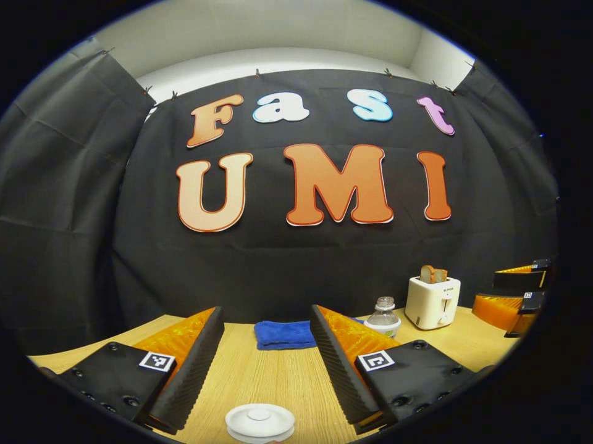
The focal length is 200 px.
Q: Is the spot at pixel (269, 92) in excess of 21 in from the lens? Reply YES or NO.
A: YES
Q: what depth is the spot at pixel (194, 174) at
Give it in inches. Just the number.
A: 24.9
Q: Which one is less deep in the scene, the spot at pixel (231, 327) or the spot at pixel (317, 96)?
A: spot at pixel (231, 327)
Q: How far away does the spot at pixel (359, 139) sit from the point where this was shot, in inches? Just the number.
A: 25.5
Q: Is the gap between the camera and the spot at pixel (341, 229) smaller than 10 in? Reply YES or NO.
A: NO
